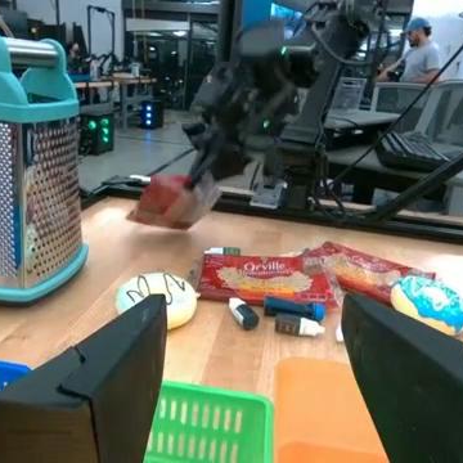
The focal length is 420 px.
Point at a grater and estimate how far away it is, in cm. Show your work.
Pixel: (19, 248)
Endpoints: (11, 301), (30, 42)
Size in the image = √((30 − 11)² + (301 − 42)²) = 260 px
Real size ≈ 25.3 cm
Distance = focal length × real size / size in the image = 420 × 25.3 / 260 = 40.9 cm
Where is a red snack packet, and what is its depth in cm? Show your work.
Pixel: (174, 206)
Endpoints: (140, 197), (212, 206)
Size in the image = √((212 − 140)² + (206 − 197)²) = 73 px
Real size ≈ 10.4 cm
Distance = focal length × real size / size in the image = 420 × 10.4 / 73 = 59.8 cm
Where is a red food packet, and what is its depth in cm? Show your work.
Pixel: (247, 277)
Endpoints: (200, 276), (336, 283)
Size in the image = √((336 − 200)² + (283 − 276)²) = 136 px
Real size ≈ 16.7 cm
Distance = focal length × real size / size in the image = 420 × 16.7 / 136 = 51.6 cm
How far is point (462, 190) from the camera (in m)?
0.89
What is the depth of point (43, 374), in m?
0.07
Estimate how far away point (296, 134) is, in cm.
70.3
